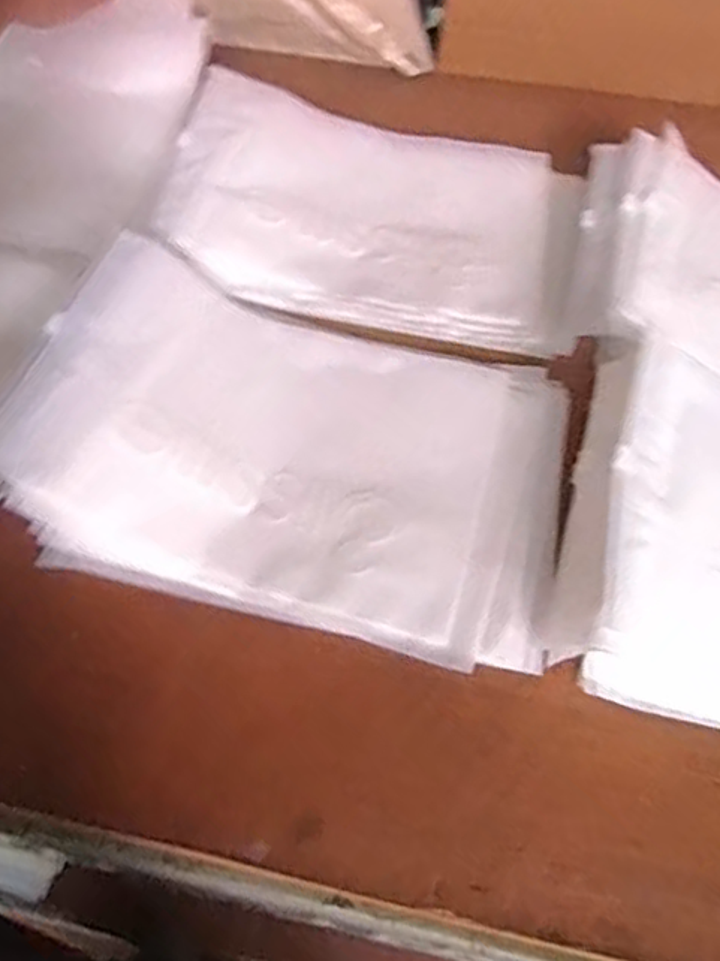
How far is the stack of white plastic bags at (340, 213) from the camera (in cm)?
55.1
